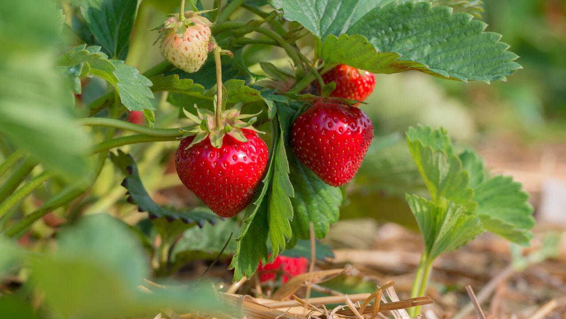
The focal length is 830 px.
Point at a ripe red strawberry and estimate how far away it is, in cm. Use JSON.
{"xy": [223, 171], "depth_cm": 31.3}
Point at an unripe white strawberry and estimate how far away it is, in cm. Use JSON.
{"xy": [186, 42], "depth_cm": 30.3}
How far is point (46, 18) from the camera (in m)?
0.20
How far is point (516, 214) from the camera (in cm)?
39.0
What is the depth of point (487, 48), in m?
0.31
